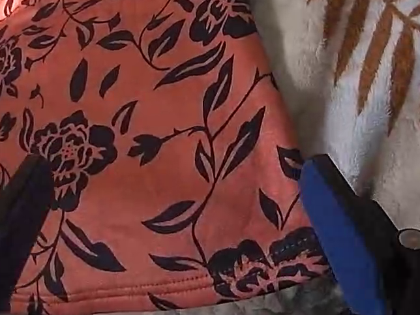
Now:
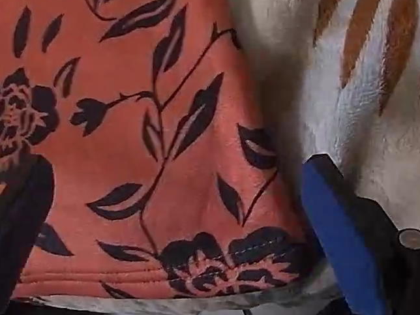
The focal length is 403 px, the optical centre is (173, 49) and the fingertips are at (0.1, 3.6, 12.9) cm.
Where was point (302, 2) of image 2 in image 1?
[326, 52]
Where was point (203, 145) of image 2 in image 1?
[247, 166]
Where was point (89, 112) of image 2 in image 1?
[146, 145]
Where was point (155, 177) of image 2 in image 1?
[206, 195]
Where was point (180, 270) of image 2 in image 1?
[225, 275]
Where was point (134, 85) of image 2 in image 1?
[187, 121]
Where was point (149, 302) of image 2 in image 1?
[190, 313]
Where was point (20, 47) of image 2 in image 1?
[78, 93]
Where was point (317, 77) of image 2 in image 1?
[338, 108]
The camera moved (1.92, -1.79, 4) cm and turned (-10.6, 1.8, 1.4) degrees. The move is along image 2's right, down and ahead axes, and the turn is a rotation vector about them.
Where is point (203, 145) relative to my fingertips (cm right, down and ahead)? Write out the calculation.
In image 1: (247, 166)
Lens distortion: small
With the camera's turn undone = (247, 166) rotated by (10.6, -1.8, -1.4) degrees = (233, 86)
Parallax in y = 86 - 145 = -59 px
Pixels from centre = 86 - 49 = 37 px
Depth = (focal length * move down - pixels from centre * move ahead) / parallax = (403 * (-1.79) - 37 * 4) / (-59) = (-721.37 - 148) / (-59) = -869.37 / (-59) = 14.7 cm
Right of the camera = (x - centre x) * depth / focal length = (203 - 173) * 14.7 / 403 = 1.1 cm
Down from the camera = (y - centre y) * depth / focal length = (145 - 49) * 14.7 / 403 = 3.5 cm
Offset = (right, down, depth) - fingertips = (1.1, 3.5, 14.7) - (0.1, 3.6, 12.9) = (1.0, -0.1, 1.8) cm
Between the fingers? no
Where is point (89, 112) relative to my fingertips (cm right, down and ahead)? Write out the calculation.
In image 1: (146, 145)
Lens distortion: small
With the camera's turn undone = (146, 145) rotated by (10.6, -1.8, -1.4) degrees = (135, 70)
Parallax in x = 135 - 89 = 46 px
Pixels from centre = 135 - 173 = -38 px
Depth = (focal length * move right - pixels from centre * move ahead) / parallax = (403 * 1.92 - (-38) * 4) / 46 = (773.76 - (-152)) / 46 = 925.76 / 46 = 20.1 cm
Right of the camera = (x - centre x) * depth / focal length = (89 - 173) * 20.1 / 403 = -4.2 cm
Down from the camera = (y - centre y) * depth / focal length = (112 - 49) * 20.1 / 403 = 3.1 cm
Offset = (right, down, depth) - fingertips = (-4.2, 3.1, 20.1) - (0.1, 3.6, 12.9) = (-4.3, -0.5, 7.2) cm
Between the fingers? no
